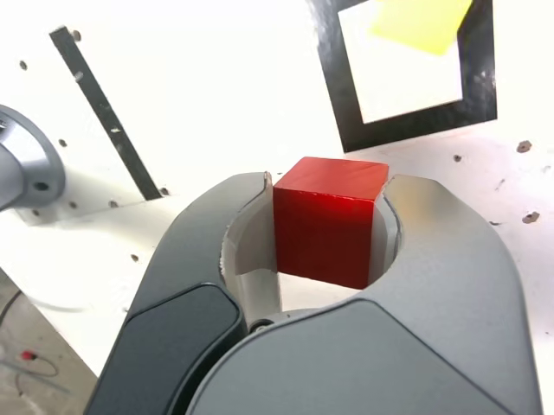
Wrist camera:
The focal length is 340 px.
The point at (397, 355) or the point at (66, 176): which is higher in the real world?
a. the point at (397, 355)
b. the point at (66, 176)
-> a
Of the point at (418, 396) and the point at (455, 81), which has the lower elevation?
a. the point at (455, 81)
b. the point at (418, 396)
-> a
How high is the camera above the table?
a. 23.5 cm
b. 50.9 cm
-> a
